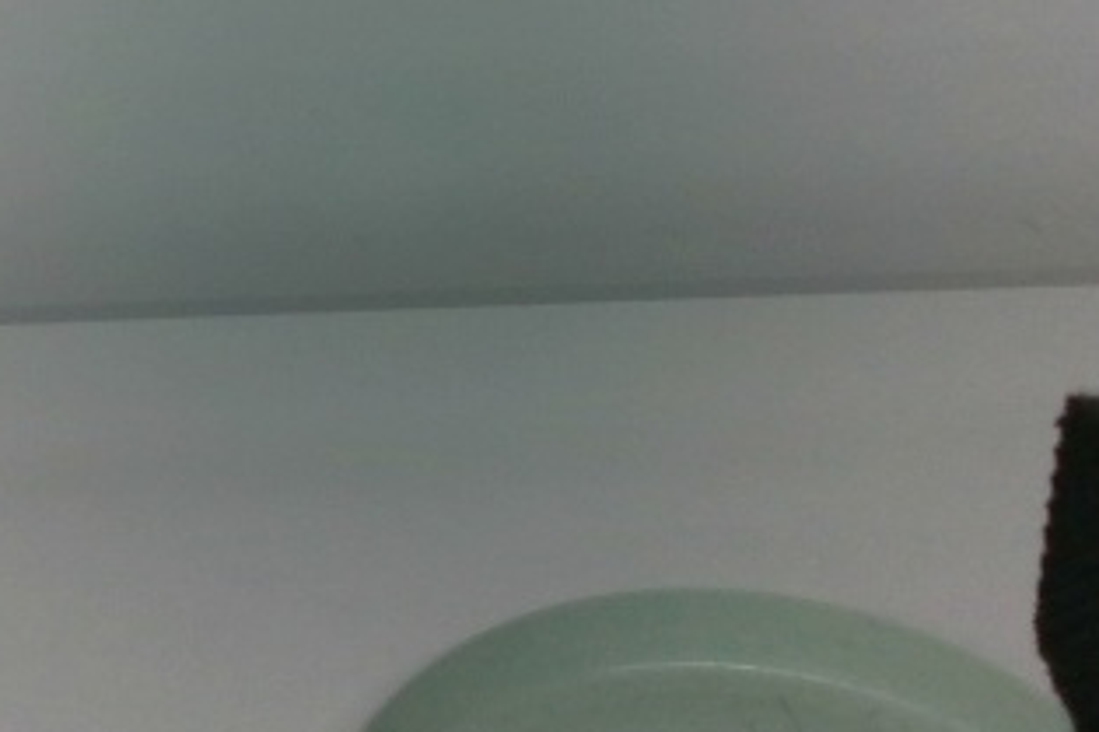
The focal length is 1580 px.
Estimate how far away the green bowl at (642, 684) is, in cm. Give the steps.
Real size ≈ 15.6 cm
Opposite edges: (404, 688), (1027, 688)
Apparent size = 1027 - 404 = 623 px
Distance from the camera = focal length * real size / apparent size = 1580 * 15.6 / 623 = 39.6 cm
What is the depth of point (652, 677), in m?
0.419
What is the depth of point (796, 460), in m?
0.514
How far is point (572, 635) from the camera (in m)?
0.425
